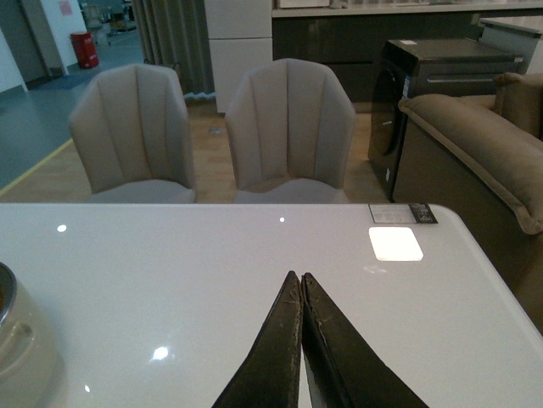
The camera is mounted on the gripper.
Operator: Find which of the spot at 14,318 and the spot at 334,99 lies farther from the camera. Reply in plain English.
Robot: The spot at 334,99 is the farther one.
